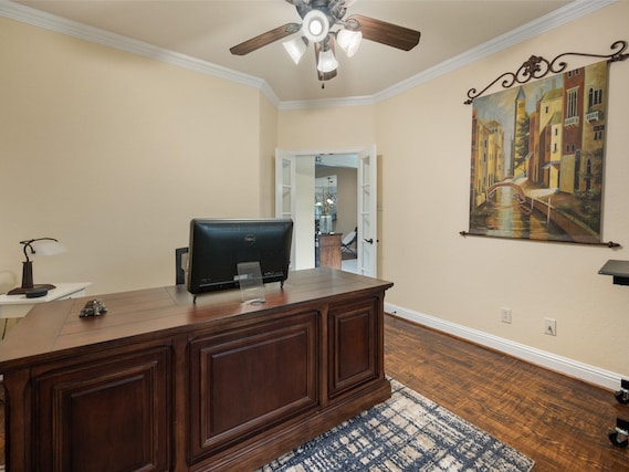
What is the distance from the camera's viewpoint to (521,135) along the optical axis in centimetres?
257

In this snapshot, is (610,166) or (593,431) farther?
(610,166)

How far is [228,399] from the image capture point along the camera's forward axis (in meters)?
1.44

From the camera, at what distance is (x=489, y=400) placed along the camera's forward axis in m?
2.05

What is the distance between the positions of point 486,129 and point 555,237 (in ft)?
3.81

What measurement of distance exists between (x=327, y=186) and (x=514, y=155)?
744 centimetres

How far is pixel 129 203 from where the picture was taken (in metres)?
2.95

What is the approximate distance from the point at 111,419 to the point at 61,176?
7.59 ft

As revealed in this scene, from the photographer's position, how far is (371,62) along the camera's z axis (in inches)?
125

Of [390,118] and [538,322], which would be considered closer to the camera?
[538,322]

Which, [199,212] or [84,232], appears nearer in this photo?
[84,232]

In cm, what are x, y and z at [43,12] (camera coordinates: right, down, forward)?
(-213, -176, 249)

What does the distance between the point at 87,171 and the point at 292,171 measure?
7.52ft

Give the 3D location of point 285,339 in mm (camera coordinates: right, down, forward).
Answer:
(-147, 544, 1603)

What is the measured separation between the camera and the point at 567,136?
2271mm

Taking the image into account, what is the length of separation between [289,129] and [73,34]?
2.37m

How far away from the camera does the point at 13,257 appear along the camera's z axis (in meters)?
2.48

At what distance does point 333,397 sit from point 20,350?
144 cm

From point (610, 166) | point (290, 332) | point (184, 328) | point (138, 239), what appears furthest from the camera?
point (138, 239)

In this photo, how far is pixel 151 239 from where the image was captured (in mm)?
3075

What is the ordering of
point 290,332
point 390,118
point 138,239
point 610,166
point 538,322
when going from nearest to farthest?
point 290,332
point 610,166
point 538,322
point 138,239
point 390,118

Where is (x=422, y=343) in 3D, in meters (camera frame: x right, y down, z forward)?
(1.09, 1.07, 3.01)

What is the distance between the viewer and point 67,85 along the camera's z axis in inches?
104
